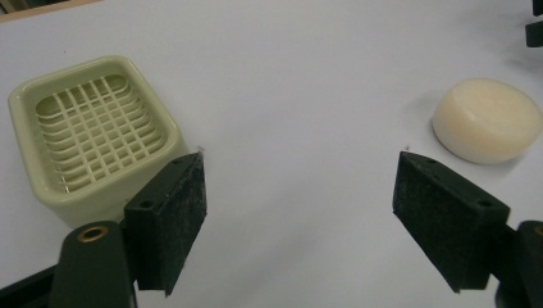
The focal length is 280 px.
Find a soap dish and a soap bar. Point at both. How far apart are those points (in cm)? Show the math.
Soap dish: at (99, 134), depth ≈ 19.6 cm
Soap bar: at (487, 121), depth ≈ 19.1 cm
Gap across the image ≈ 27.2 cm
Depth gap = 19.6 - 19.1 = 0.5 cm
Straight-line distance = √(gap across the image² + depth gap²) = √(27.2² + 0.5²) = 27.2 cm
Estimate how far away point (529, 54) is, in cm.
30.3
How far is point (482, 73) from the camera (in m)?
0.28
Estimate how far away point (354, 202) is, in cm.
18.5
